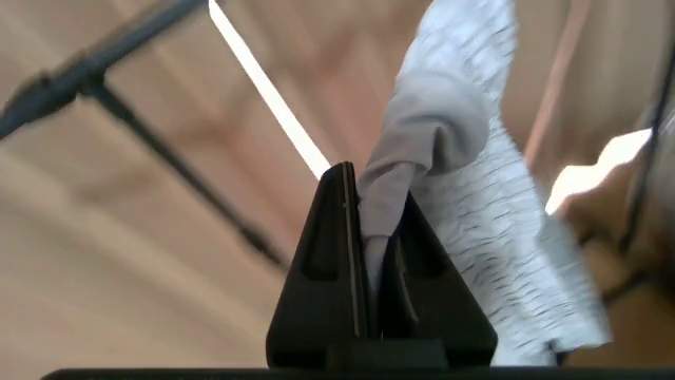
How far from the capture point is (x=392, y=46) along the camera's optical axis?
662 mm

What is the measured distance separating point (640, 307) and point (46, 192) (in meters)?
1.412

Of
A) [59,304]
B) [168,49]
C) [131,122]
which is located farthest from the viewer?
[59,304]

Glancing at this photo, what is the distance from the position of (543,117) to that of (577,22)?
234 mm

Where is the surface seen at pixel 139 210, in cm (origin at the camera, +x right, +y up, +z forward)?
(-39.2, -3.8, 68.4)

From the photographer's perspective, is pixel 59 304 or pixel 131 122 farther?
pixel 59 304

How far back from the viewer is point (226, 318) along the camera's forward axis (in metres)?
0.972

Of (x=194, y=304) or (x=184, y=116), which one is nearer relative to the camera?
(x=184, y=116)

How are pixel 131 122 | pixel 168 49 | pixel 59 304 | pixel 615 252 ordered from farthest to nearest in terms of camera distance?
pixel 615 252 > pixel 59 304 > pixel 168 49 > pixel 131 122

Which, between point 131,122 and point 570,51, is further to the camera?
point 570,51

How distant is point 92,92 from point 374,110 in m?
0.519

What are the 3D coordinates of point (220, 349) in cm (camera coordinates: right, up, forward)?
(-35.0, -48.7, 104.7)

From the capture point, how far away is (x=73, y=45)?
0.475m

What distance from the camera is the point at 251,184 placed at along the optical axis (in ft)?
2.474

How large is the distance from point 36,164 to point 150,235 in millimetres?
236

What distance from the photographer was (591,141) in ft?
3.410

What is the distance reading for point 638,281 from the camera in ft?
3.122

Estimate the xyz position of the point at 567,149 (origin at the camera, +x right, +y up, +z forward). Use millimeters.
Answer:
(709, 129, 1028)

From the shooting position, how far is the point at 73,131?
564 millimetres

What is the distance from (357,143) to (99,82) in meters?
0.521

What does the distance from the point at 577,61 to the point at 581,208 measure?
0.514 metres

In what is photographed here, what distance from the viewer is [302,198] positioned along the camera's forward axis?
81.6 centimetres

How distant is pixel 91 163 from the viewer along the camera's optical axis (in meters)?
0.602
